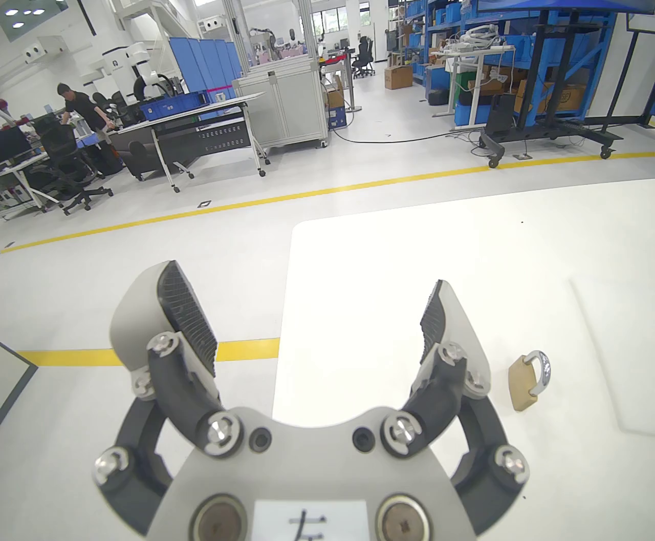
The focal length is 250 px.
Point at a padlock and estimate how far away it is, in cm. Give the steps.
Location: (526, 382)
Edges: (525, 355), (534, 402)
Apparent size = √((534 − 525)² + (402 − 355)²) = 48 px
True size ≈ 4.1 cm
Depth = focal length × true size ÷ apparent size = 250 × 4.1 ÷ 48 = 21.4 cm
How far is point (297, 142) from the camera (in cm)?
291.4
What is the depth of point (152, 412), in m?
0.073
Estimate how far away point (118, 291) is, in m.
1.638
